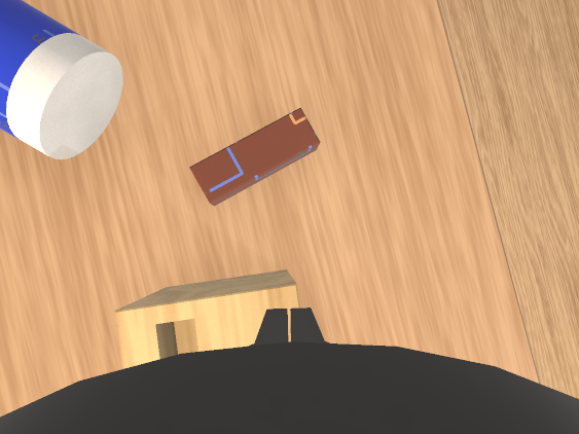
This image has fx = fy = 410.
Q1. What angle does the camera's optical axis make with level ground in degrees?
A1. ~85 degrees

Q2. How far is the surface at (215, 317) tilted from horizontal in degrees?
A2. ~0 degrees

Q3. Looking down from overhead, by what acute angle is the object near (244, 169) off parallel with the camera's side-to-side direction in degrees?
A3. ~30 degrees

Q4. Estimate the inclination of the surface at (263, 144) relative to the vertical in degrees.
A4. ~90 degrees

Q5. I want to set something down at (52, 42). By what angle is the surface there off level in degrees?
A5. ~34 degrees

